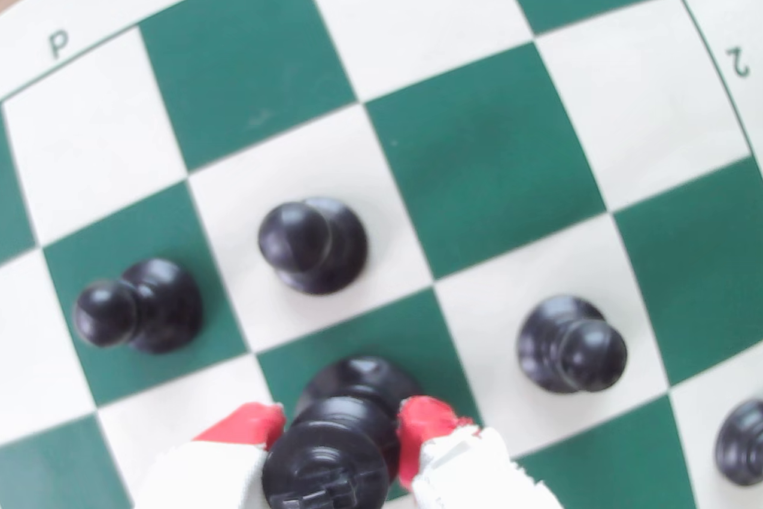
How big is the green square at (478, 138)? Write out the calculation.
True size ≈ 3.6 cm
Edge pixels: (451, 72), (521, 244)
Size in the image = √((521 − 451)² + (244 − 72)²) = 186 px
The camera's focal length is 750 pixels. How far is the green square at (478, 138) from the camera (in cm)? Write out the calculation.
Depth = focal length × true size / size in the image = 750 × 3.6 / 186 = 14.5 cm
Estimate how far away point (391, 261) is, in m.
0.14
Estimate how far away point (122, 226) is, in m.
0.15
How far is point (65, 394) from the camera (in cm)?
14.9
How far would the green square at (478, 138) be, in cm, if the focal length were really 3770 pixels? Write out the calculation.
Depth = focal length × true size / size in the image = 3770 × 3.6 / 186 = 73.0 cm
